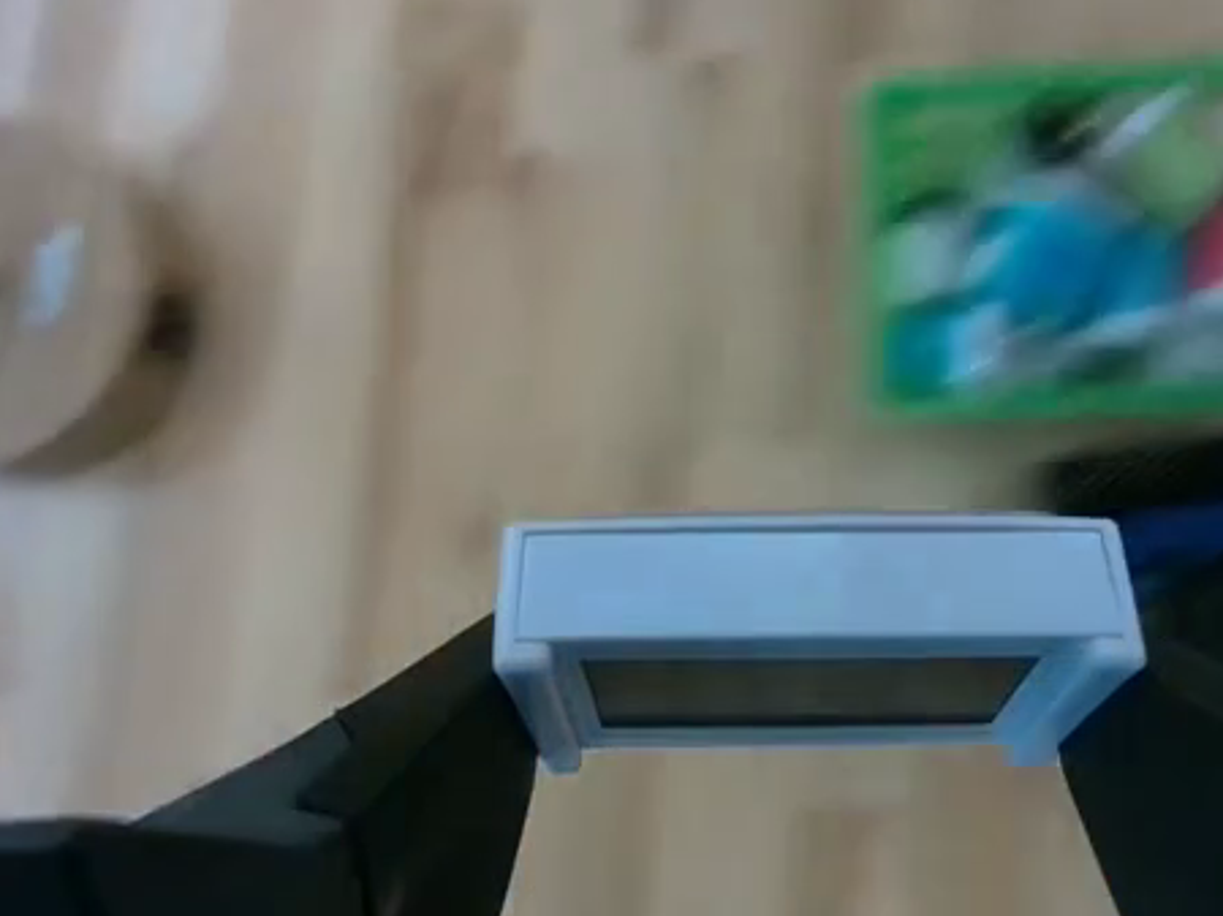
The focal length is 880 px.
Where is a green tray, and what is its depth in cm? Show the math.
Pixel: (930, 115)
Edge pixels: (1104, 64), (1127, 414)
Size in pixels = sqrt((1127 - 1104)^2 + (414 - 64)^2) = 351 px
Real size: about 11.2 cm
Distance from the camera = focal length * real size / size in pixels = 880 * 11.2 / 351 = 28.1 cm
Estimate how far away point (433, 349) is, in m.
0.344
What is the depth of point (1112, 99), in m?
0.278
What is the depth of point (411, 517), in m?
0.337
